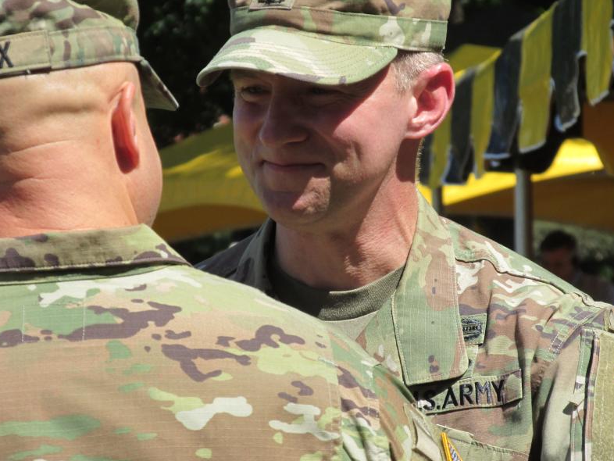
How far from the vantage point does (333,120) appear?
4.67 m

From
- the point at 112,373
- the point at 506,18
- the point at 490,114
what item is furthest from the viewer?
the point at 506,18

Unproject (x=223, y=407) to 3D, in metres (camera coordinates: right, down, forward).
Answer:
(-0.12, 0.26, 3.29)

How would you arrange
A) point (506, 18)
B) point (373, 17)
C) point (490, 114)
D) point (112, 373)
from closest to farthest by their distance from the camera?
point (112, 373) → point (373, 17) → point (490, 114) → point (506, 18)

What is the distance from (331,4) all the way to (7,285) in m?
1.40

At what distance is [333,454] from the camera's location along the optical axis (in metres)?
3.31

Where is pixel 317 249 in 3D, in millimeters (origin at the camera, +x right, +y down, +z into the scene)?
(23, 41, 4898)

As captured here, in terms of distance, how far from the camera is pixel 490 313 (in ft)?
15.3

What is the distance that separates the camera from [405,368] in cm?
467

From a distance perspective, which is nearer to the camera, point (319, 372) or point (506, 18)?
point (319, 372)

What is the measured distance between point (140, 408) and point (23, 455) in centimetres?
18

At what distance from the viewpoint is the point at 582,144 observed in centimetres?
1894

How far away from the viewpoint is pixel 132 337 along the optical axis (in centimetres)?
333

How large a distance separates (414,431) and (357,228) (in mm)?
1422

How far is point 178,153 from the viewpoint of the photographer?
23033 millimetres

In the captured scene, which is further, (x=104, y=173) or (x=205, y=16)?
(x=205, y=16)

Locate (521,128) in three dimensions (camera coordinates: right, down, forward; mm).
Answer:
(1156, -550, 12224)

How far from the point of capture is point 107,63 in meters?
3.68

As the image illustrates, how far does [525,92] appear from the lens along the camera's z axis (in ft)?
38.9

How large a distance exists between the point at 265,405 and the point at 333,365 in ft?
0.54

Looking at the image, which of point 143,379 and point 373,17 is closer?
point 143,379

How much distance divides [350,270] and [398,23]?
545 mm

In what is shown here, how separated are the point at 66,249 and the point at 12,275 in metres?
0.10
